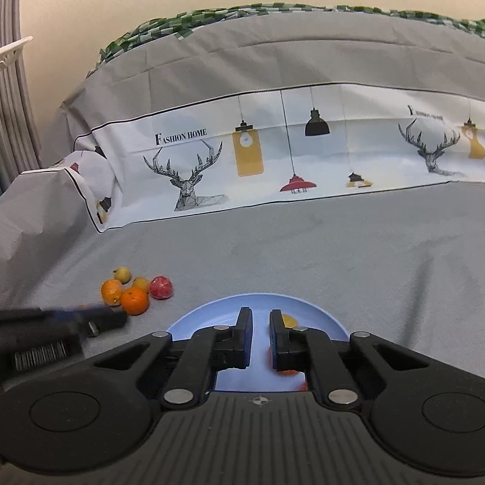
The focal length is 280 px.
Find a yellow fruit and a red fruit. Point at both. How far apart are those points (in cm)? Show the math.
Yellow fruit: at (122, 273), depth ≈ 39.0 cm
Red fruit: at (161, 287), depth ≈ 35.5 cm
Gap in the image plane ≈ 8.0 cm
Depth gap = 39.0 - 35.5 = 3.5 cm
Straight-line distance = sqrt(gap in the image plane^2 + depth gap^2) = sqrt(8.0^2 + 3.5^2) = 8.7 cm
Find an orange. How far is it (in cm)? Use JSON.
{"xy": [134, 299], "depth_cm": 33.1}
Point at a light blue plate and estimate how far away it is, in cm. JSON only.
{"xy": [259, 378], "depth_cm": 23.9}
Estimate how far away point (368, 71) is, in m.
0.531
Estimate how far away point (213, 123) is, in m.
0.606
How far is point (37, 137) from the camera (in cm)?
79.0
